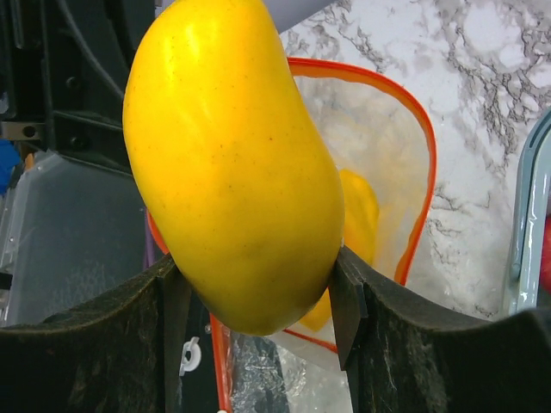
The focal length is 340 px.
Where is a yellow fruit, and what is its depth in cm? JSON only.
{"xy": [236, 174], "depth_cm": 9.1}
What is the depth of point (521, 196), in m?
0.165
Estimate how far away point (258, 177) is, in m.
0.093
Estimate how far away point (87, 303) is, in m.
0.085
